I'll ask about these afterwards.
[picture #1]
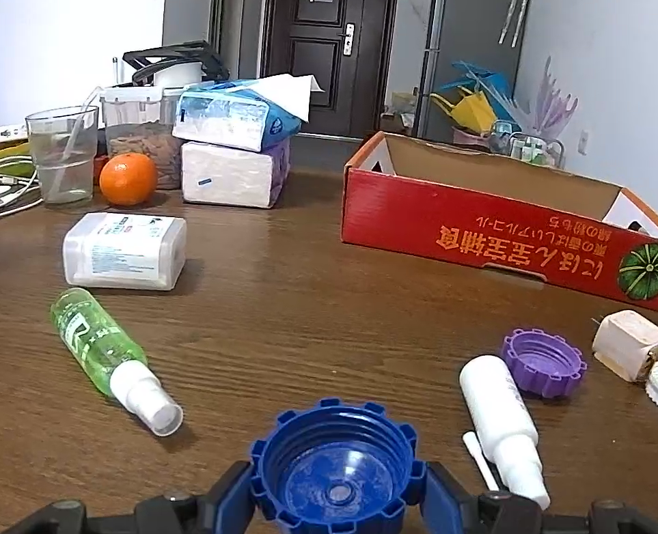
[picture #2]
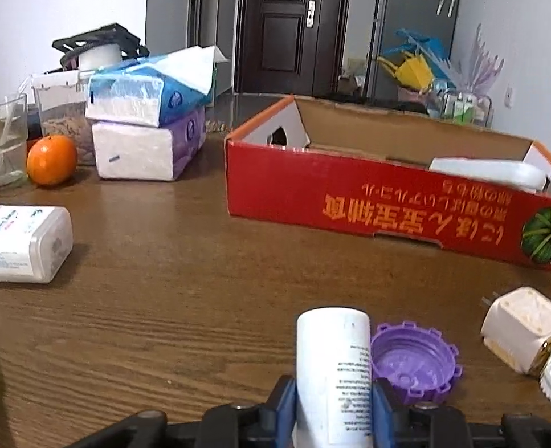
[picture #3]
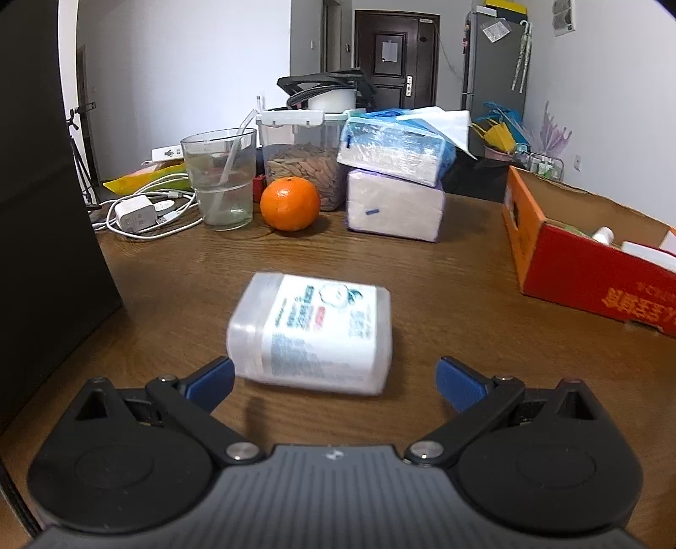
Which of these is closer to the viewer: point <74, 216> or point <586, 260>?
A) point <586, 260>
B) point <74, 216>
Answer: B
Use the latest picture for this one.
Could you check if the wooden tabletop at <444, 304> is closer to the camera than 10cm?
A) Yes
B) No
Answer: B
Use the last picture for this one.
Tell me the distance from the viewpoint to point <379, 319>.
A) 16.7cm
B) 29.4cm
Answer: A
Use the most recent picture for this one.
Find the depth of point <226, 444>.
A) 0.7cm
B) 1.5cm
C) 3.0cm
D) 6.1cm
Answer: D
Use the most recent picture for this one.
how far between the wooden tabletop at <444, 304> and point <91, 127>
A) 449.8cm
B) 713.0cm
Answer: A
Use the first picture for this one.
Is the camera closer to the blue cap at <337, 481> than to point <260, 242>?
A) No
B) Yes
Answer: B
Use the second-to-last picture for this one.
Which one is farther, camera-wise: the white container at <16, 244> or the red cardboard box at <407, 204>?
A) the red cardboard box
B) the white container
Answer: A
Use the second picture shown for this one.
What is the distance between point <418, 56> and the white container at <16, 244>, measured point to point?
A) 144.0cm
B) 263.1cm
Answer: B
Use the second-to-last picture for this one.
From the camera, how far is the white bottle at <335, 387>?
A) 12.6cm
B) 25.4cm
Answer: A
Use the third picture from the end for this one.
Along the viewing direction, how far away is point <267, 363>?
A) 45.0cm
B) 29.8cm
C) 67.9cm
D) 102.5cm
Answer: B
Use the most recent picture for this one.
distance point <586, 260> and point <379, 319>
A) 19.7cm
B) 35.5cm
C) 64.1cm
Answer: A
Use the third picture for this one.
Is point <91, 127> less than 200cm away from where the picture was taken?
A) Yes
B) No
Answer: B
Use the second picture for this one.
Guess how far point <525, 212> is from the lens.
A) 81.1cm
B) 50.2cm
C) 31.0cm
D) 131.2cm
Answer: C
